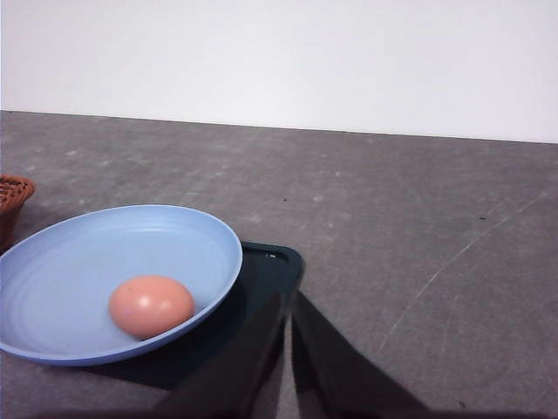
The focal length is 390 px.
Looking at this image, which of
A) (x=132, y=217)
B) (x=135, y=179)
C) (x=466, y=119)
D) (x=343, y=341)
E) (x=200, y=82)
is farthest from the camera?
(x=200, y=82)

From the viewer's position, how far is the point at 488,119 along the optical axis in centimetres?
66.2

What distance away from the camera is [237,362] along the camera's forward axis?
0.080 metres

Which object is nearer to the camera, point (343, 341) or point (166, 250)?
point (343, 341)

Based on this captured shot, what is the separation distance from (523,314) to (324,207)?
0.227m

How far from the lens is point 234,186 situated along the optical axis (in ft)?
1.701

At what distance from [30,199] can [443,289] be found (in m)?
0.480

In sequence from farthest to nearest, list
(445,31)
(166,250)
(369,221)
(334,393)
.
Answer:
1. (445,31)
2. (369,221)
3. (166,250)
4. (334,393)

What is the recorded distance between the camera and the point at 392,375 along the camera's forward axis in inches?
10.34

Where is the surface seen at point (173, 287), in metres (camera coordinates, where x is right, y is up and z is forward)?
(-0.079, -0.056, 0.278)

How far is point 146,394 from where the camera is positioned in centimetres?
25.2

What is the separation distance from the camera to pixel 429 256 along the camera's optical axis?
38.0 centimetres

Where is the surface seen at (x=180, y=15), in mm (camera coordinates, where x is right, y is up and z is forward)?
(-183, 335, 689)

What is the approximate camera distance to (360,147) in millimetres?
650

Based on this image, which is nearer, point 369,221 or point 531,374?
point 531,374

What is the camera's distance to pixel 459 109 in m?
0.665

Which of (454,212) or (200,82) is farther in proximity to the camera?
(200,82)

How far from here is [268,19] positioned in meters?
0.662

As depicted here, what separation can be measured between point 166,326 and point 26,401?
96 millimetres

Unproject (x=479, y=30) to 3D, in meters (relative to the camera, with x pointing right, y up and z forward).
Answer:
(0.296, 0.273, 0.606)

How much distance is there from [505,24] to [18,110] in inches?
37.21

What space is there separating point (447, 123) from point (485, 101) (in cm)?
6.4

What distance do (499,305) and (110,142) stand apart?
0.619m
